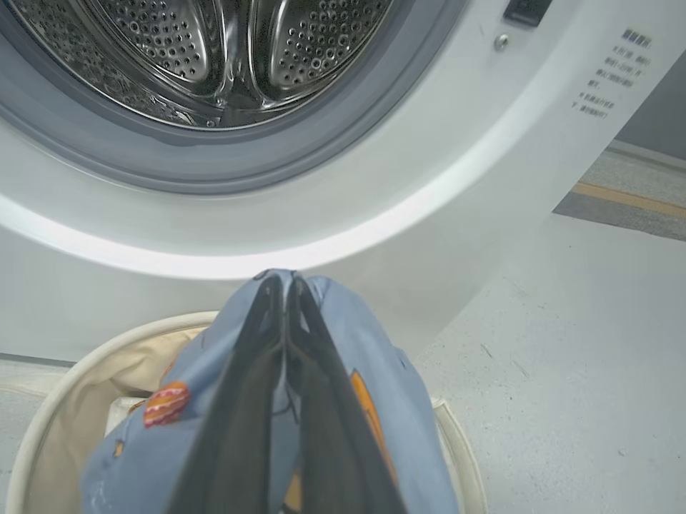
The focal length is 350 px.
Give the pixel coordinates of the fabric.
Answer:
(405, 371)

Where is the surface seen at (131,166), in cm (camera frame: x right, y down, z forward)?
(-15.5, -6.7, 23.8)

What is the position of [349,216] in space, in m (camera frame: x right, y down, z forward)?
(0.005, -0.033, 0.294)

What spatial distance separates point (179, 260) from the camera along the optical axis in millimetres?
304

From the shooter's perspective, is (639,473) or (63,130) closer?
(63,130)

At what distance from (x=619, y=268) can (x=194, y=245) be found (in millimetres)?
1130

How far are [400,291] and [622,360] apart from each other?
0.680 m

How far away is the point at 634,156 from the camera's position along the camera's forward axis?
4.382 feet

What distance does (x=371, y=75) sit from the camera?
21.8cm

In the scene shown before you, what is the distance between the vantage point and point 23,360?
409 mm

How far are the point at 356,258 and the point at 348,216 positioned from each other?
38 mm

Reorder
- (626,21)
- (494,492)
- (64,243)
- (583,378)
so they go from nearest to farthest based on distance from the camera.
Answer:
1. (626,21)
2. (64,243)
3. (494,492)
4. (583,378)

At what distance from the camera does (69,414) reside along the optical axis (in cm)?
23.5

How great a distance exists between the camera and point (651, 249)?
1.150 m

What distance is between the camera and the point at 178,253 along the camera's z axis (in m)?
0.303

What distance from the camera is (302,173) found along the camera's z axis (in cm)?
26.2

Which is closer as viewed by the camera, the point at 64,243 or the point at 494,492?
the point at 64,243

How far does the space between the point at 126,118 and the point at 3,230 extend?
13.5 centimetres
